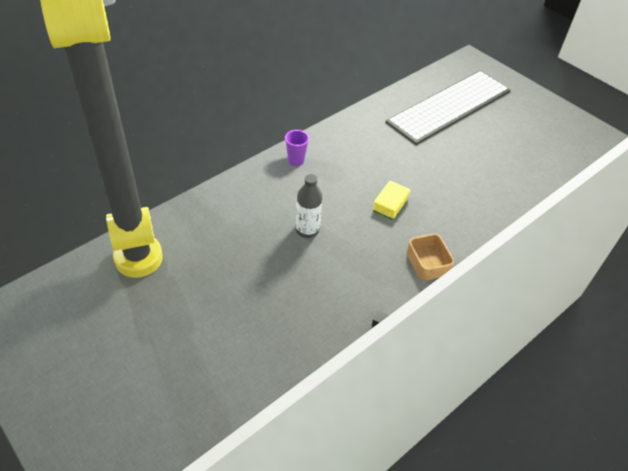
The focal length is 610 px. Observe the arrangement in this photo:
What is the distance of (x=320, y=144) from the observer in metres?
1.796

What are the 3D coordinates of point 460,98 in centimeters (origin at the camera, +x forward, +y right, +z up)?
(194.6, 45.9, 43.0)

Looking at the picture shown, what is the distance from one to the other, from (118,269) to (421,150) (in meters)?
0.918

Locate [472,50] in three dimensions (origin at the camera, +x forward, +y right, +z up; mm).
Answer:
(2157, 551, 643)

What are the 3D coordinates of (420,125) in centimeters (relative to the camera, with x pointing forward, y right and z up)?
(185.3, 31.8, 32.9)

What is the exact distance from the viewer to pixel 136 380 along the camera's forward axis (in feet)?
4.189

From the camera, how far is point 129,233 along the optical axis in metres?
1.357

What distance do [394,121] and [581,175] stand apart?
669mm

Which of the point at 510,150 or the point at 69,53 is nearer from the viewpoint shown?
the point at 69,53

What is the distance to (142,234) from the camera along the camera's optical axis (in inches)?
53.75

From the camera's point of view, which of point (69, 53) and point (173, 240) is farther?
point (173, 240)

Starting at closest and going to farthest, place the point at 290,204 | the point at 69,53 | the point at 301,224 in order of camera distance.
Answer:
the point at 69,53, the point at 301,224, the point at 290,204

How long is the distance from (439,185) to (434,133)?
0.689ft

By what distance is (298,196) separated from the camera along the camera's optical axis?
147.4 cm

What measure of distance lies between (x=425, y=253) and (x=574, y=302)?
1081 mm

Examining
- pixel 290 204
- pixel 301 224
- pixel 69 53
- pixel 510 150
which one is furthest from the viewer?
pixel 510 150

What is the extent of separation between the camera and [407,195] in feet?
5.399

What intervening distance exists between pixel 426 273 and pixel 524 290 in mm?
297

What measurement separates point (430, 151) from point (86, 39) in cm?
107.4

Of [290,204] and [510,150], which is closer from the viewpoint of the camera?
[290,204]

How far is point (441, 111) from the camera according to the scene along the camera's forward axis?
6.227ft

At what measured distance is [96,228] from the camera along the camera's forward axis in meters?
2.448

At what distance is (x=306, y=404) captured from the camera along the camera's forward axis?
3.232 ft
